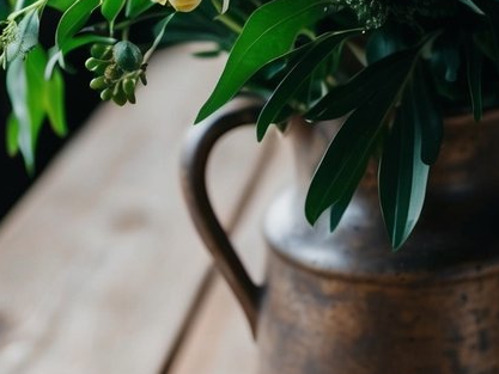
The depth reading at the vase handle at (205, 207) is 82.7cm.
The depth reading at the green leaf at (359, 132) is 74.1cm.
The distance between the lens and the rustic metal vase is 81.0cm.
